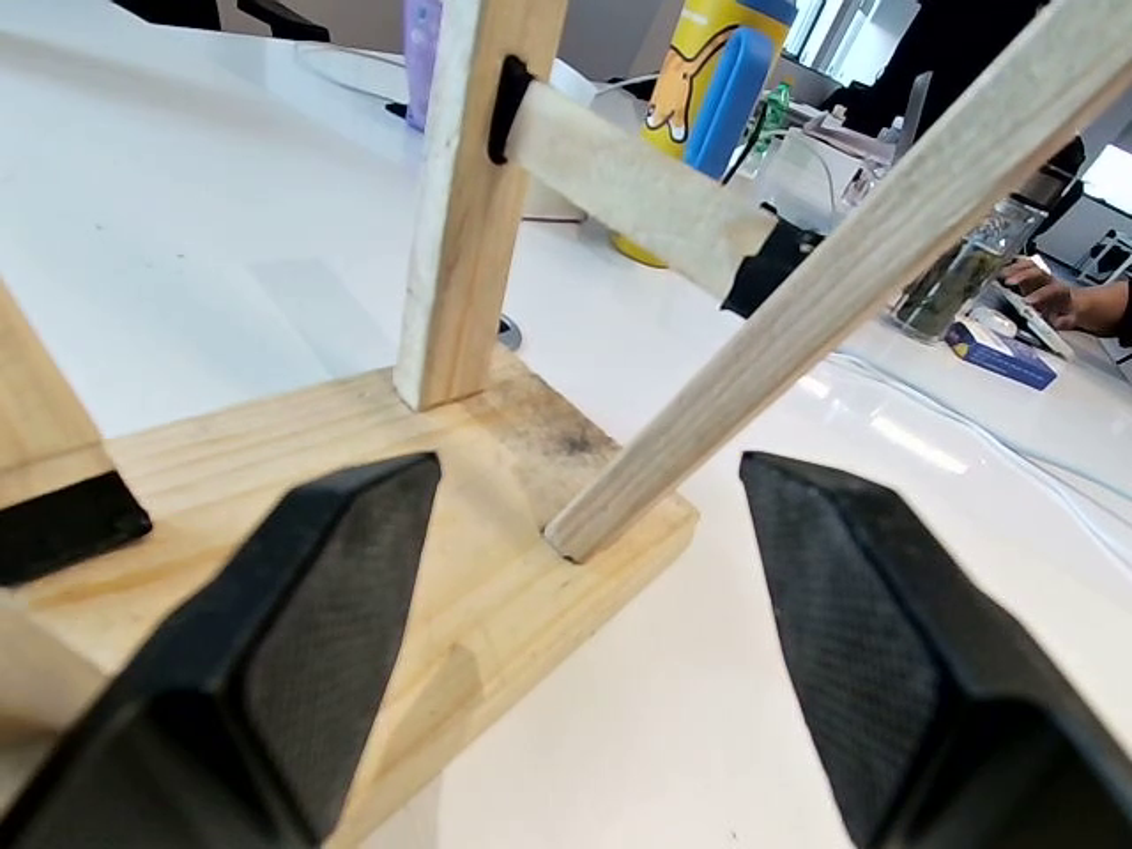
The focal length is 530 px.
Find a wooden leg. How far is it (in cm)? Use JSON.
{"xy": [469, 213], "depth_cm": 16.8}
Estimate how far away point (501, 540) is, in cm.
17.0
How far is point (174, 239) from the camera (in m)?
0.279
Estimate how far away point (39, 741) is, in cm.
10.2
